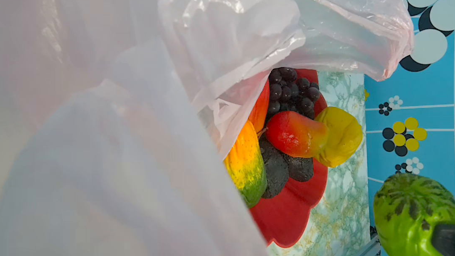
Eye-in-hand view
I'm curious how long the red-yellow-green fruit @ x=296, y=134 is.
A. 15.4 centimeters
B. 7.3 centimeters
B. 7.3 centimeters
How wide does the red-yellow-green fruit @ x=296, y=134 measure?
A. 4.7 centimeters
B. 15.9 centimeters
C. 8.6 centimeters
A. 4.7 centimeters
The red flower-shaped plate or the red-yellow-green fruit @ x=296, y=134, which one's closer?
A. the red flower-shaped plate
B. the red-yellow-green fruit
B. the red-yellow-green fruit
